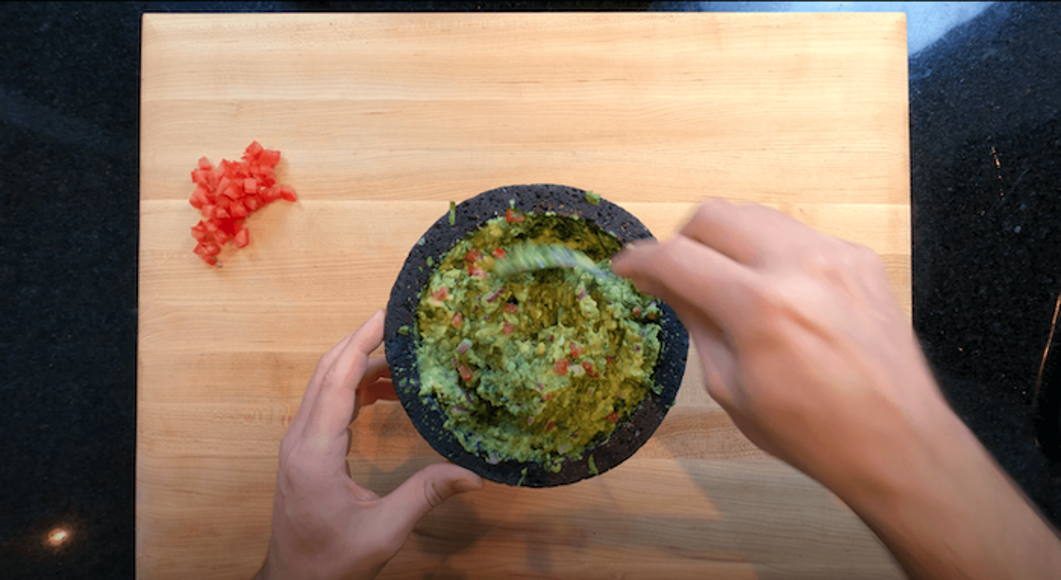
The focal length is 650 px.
[INFO] the black stone mortar near (x=408, y=343) camera distance: 42.9 cm
[INFO] depth of the mashed avocado near (x=534, y=343): 44.9 cm
[INFO] Euclidean distance the black stone mortar near (x=408, y=343) to the spot at pixel (x=306, y=227): 18.2 cm
[INFO] depth at the spot at pixel (x=373, y=438): 54.6 cm
[INFO] range to the spot at pixel (x=520, y=430): 45.3 cm
[INFO] est. distance the mashed avocado near (x=534, y=343) to the spot at pixel (x=373, y=438): 18.7 cm
[INFO] the spot at pixel (x=306, y=227) or the spot at pixel (x=785, y=335) nearer camera: the spot at pixel (x=785, y=335)
[INFO] the spot at pixel (x=785, y=335) ↔ the spot at pixel (x=520, y=430) distance: 19.8 cm
